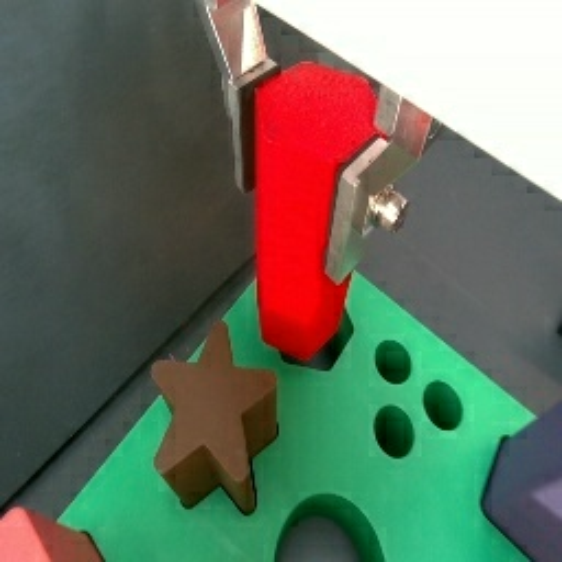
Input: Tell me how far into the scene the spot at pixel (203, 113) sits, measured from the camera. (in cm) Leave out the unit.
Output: 26.5
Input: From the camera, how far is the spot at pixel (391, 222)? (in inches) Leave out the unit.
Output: 4.2
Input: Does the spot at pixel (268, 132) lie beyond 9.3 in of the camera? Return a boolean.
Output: false
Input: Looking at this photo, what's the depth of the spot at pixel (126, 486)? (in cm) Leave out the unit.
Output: 17.3
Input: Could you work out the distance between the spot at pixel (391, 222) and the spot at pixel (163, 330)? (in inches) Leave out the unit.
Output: 7.7
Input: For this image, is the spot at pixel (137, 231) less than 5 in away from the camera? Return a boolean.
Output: false
